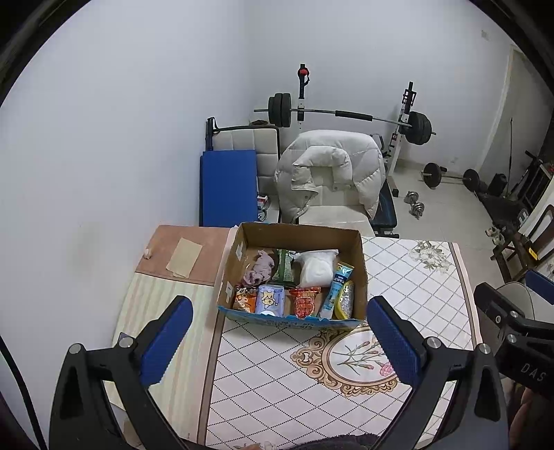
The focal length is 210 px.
Distance of the surface at (214, 347) from the lens, in inches?
18.7 in or so.
I'd like the distance from the camera to the surface at (300, 213). [inches]
Roughly 45.1 in from the viewpoint.
Who's closer to the camera, the surface at (190, 174) or the surface at (125, 139)?
The surface at (125, 139), I think.
Where along the depth axis is the surface at (280, 169), counting from the camera, in inches?
It's about 41.4 in away.
In this picture, how far from the camera is the surface at (345, 98), in inches?
The camera is 66.3 in from the surface at (345, 98).
